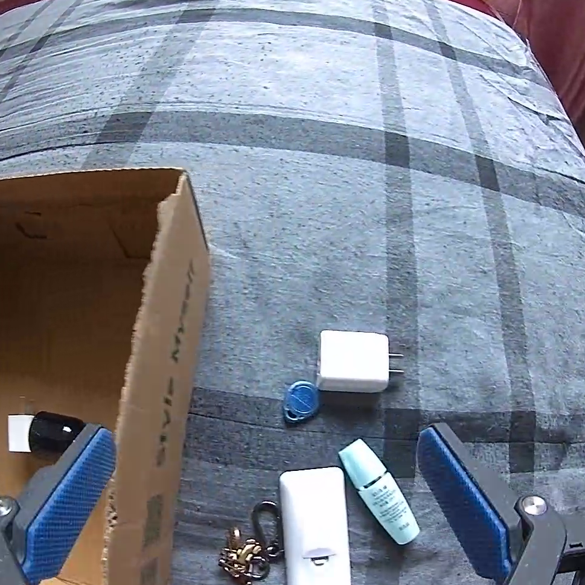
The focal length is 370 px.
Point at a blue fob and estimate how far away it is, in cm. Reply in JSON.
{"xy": [300, 401], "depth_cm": 27.0}
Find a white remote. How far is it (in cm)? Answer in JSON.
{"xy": [315, 550], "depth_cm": 22.2}
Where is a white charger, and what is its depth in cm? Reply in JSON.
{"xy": [351, 361], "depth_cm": 26.3}
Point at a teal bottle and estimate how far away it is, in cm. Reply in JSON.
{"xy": [378, 492], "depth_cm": 23.1}
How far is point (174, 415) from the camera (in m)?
0.222
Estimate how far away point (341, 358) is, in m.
0.265
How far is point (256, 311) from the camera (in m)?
0.297
